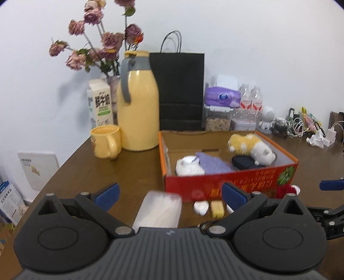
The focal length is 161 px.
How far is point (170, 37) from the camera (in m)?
0.588
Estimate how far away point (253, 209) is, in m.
0.074
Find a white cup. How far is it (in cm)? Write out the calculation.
Pixel: (188, 166)
Edges: (175, 166), (199, 164)
Span in pixels = sqrt((199 - 175)^2 + (166 - 164)^2) = 24 px
Real span: about 6.0 cm
Depth = focal length * real span / span in pixels = 161 * 6.0 / 24 = 40.2 cm
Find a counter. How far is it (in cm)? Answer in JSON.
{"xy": [86, 168], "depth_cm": 40.4}
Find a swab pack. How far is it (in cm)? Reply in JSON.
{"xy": [158, 209], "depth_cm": 23.4}
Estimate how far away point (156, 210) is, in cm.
23.2
